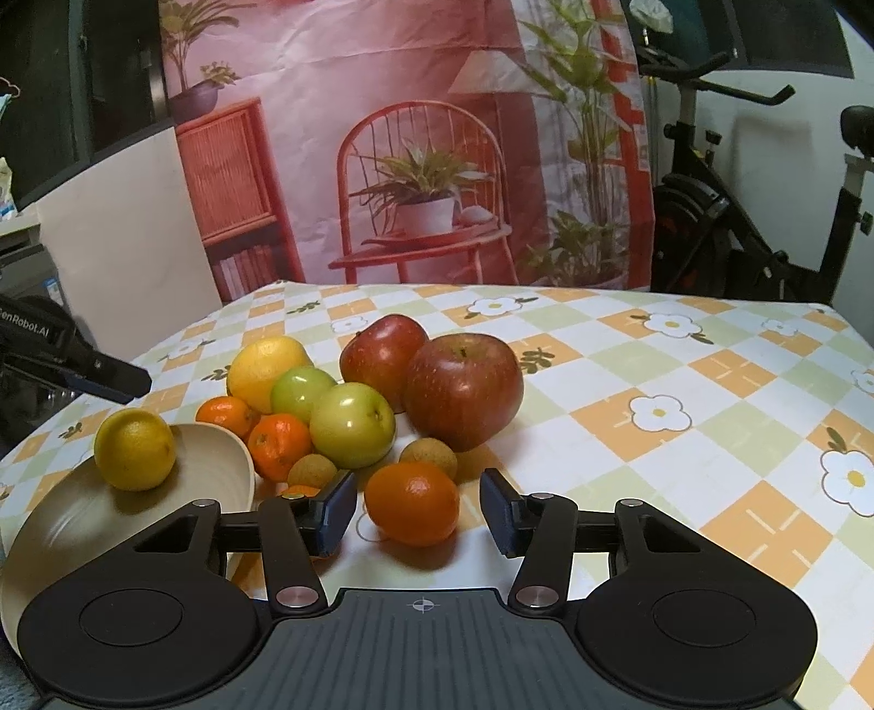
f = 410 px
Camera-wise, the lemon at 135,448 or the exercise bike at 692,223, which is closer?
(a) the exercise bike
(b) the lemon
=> b
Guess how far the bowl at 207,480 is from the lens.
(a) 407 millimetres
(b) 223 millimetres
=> b
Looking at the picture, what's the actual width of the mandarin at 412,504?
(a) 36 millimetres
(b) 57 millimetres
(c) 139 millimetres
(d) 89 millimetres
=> a
